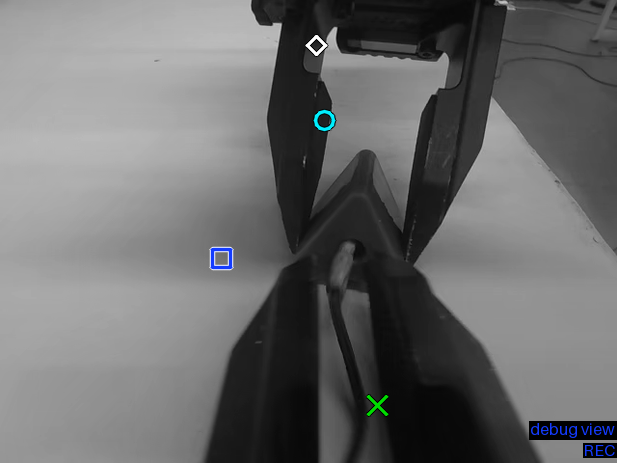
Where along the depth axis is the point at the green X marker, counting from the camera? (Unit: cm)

8.1

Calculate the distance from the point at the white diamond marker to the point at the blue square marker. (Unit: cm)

7.2

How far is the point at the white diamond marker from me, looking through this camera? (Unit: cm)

11.5

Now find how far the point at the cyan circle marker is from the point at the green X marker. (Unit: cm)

8.1

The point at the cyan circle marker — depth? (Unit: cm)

11.8

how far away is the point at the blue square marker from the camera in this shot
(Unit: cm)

12.0

